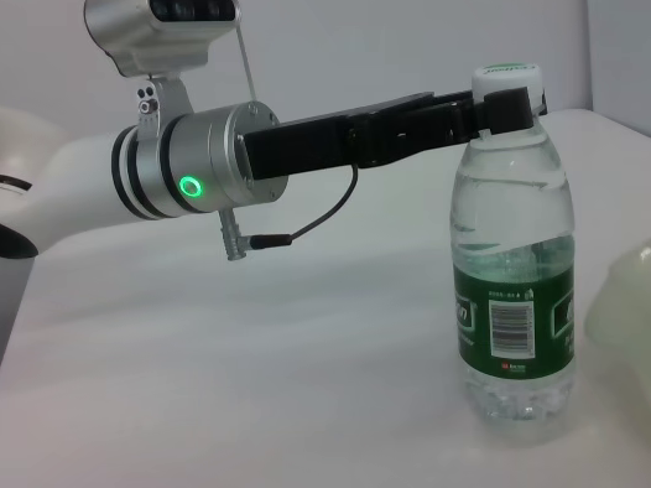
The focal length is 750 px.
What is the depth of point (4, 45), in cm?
70.0
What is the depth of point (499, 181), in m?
0.352
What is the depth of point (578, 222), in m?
0.599
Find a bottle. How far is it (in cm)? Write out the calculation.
Pixel: (513, 221)
Edge pixels: (512, 63), (512, 425)
Size in pixels = 425 - 63 = 362 px
Real size ≈ 18.6 cm
Depth = focal length · real size / size in pixels = 750 · 18.6 / 362 = 38.5 cm
